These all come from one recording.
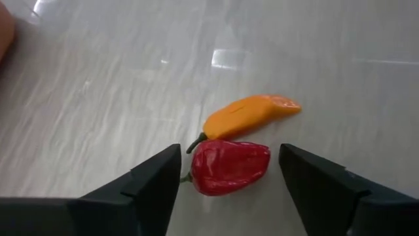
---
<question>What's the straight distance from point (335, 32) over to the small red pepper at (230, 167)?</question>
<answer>106 mm</answer>
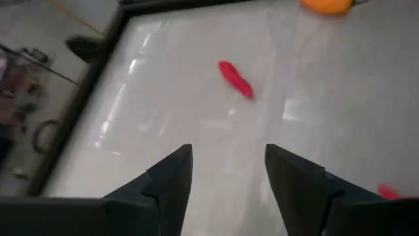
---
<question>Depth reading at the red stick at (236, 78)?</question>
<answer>218 mm</answer>
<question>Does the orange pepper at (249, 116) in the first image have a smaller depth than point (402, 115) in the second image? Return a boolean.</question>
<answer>True</answer>
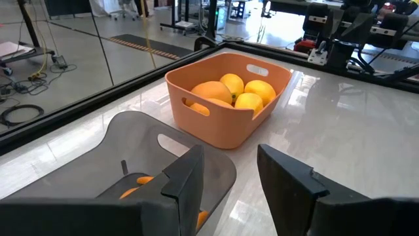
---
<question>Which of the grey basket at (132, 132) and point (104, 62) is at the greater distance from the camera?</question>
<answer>Point (104, 62)</answer>
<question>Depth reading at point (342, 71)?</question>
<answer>625 mm</answer>
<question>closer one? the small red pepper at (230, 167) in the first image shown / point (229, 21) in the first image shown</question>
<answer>The small red pepper at (230, 167) in the first image shown</answer>
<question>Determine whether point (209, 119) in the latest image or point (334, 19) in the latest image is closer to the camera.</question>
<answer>Point (209, 119) in the latest image</answer>
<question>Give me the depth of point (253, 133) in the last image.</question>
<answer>351 mm</answer>
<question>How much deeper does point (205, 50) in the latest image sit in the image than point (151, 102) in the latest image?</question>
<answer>262 mm</answer>
